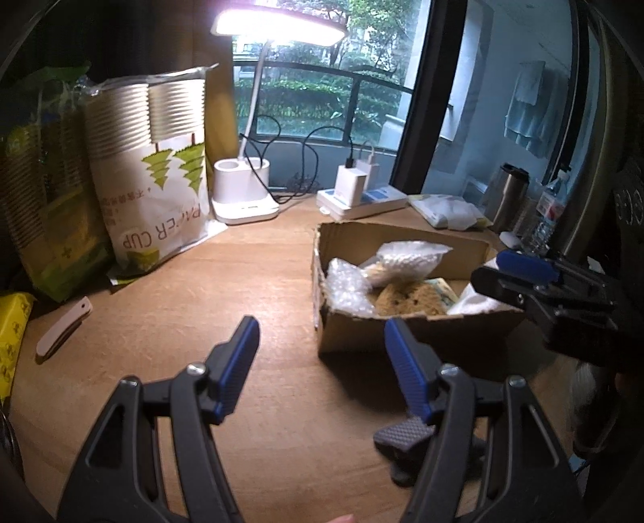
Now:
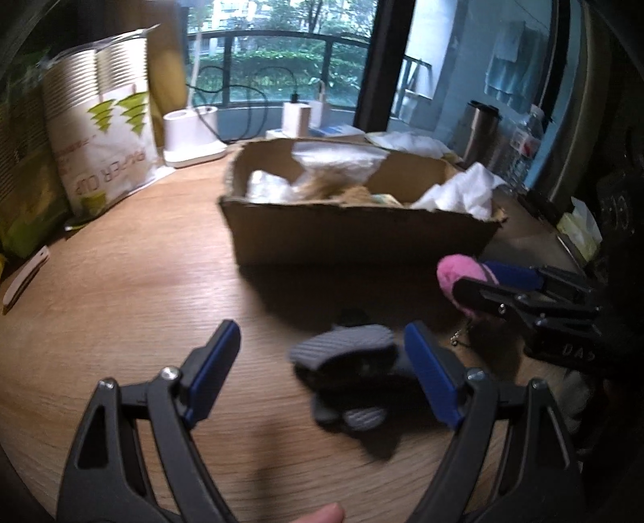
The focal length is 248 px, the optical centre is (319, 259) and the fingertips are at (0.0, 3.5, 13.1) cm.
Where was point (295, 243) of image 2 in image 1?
[378, 340]
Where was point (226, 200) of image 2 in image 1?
[330, 311]
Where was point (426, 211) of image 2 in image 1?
[484, 314]
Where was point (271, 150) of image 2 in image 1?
[344, 235]
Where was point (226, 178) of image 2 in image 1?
[316, 273]
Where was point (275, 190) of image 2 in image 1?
[353, 282]
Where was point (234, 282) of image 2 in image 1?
[315, 369]
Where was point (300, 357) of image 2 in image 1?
[392, 441]
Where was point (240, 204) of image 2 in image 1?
[346, 316]
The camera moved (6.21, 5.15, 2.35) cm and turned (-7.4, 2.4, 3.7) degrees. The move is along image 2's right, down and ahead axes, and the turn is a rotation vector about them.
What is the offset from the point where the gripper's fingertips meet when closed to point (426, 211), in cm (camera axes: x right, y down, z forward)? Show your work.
In image 1: (484, 314)
Lens distortion: too large to triangulate
Depth ≈ 16.8 cm
Right of the camera ≈ 7.9 cm
Down from the camera ≈ -3.5 cm
From the fingertips = (right, down, depth) - fingertips = (7.9, -3.5, 16.8) - (0.0, 3.5, 13.1) = (7.9, -7.0, 3.7) cm
Between the fingers? no
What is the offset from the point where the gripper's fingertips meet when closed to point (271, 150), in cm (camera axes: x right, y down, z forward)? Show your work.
In image 1: (344, 235)
Lens distortion: too large to triangulate
Depth ≈ 24.5 cm
Right of the camera ≈ -5.2 cm
Down from the camera ≈ -11.7 cm
From the fingertips = (right, down, depth) - fingertips = (-5.2, -11.7, 24.5) - (0.0, 3.5, 13.1) = (-5.2, -15.2, 11.4) cm
Between the fingers? no
